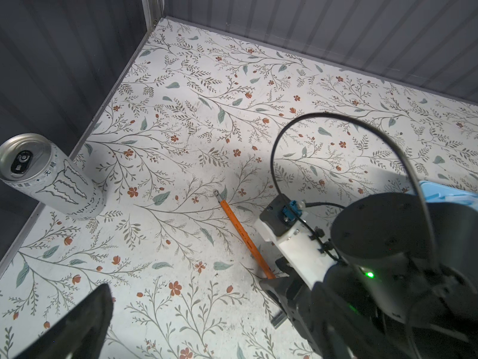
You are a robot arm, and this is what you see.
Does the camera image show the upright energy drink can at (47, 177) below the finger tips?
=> No.
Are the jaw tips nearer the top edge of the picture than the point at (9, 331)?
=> Yes.
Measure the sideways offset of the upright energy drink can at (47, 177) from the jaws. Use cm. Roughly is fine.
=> Left: 17 centimetres.
